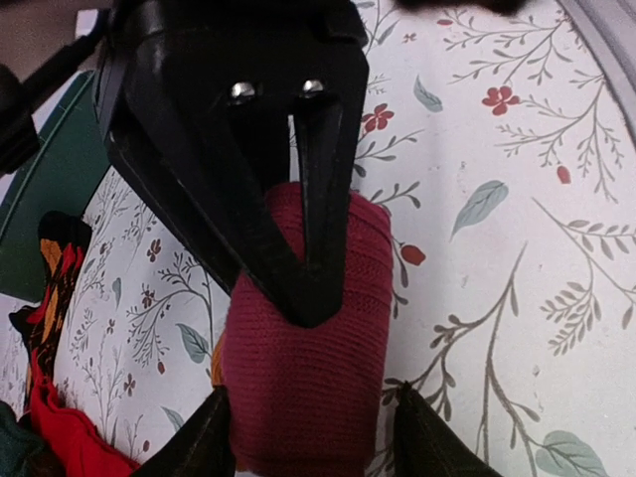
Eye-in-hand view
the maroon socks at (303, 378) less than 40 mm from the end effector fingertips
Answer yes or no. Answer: yes
